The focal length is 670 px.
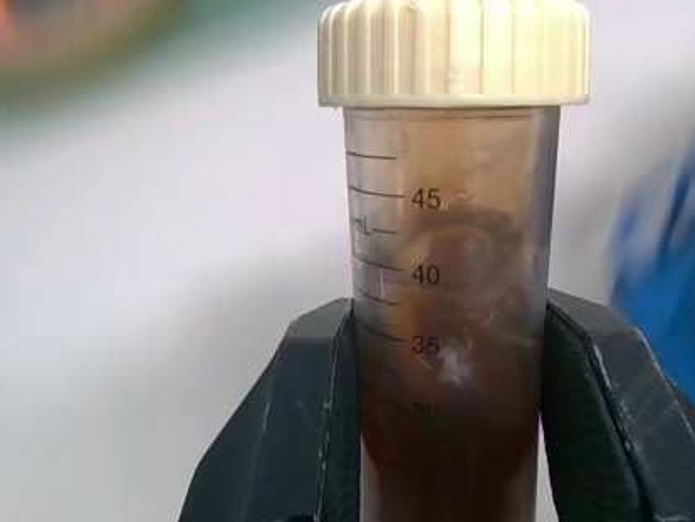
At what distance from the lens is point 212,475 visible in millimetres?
65

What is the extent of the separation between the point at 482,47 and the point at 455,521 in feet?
0.192

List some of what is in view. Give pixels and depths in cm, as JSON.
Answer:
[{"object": "brown-filled test tube", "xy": [449, 354], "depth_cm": 8.0}]

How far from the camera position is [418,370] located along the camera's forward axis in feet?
0.267

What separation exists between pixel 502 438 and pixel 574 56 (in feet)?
0.155

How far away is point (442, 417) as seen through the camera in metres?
0.082

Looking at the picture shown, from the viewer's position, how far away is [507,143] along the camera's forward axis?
0.242ft

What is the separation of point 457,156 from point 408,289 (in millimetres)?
17

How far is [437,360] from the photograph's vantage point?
80 mm

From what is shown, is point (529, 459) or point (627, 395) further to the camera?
point (529, 459)

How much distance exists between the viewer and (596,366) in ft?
0.236

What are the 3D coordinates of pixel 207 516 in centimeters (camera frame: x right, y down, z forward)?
(-1.3, 2.4, 6.2)

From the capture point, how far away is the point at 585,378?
72 mm

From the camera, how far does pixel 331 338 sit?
0.269 feet

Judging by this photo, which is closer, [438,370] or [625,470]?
[625,470]

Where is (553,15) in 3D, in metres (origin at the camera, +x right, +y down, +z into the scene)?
(0.022, -0.027, 0.071)
